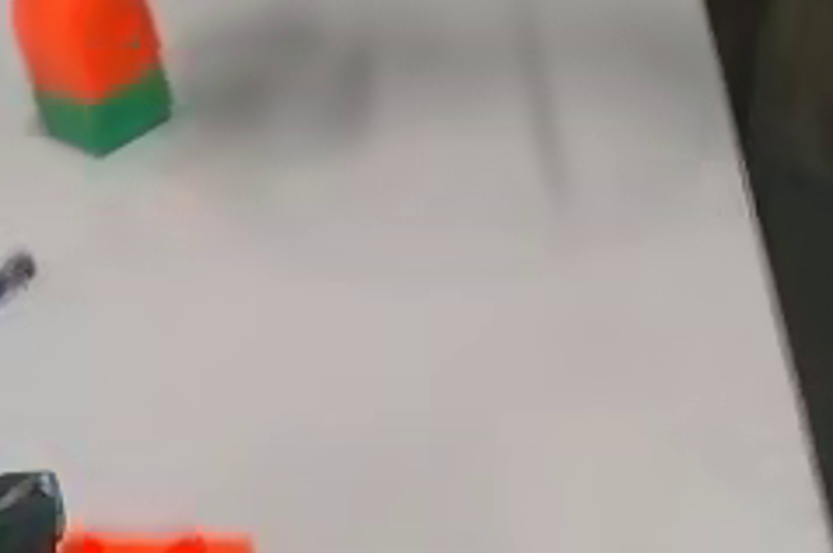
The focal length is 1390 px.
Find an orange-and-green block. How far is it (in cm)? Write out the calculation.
Pixel: (89, 43)
Edges: (30, 70), (157, 31)
Apparent size = √((157 - 30)² + (70 - 31)²) = 133 px
Real size ≈ 4.1 cm
Depth = focal length · real size / apparent size = 1390 · 4.1 / 133 = 42.8 cm
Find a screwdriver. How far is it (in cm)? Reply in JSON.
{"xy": [12, 278], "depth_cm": 37.5}
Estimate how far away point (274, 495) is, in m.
0.30
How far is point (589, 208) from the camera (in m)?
0.38
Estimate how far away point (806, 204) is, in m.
0.68
